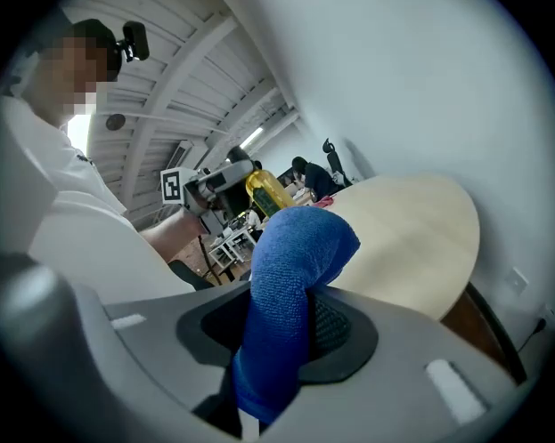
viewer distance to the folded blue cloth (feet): 0.2
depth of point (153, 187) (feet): 8.7
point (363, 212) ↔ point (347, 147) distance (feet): 4.7
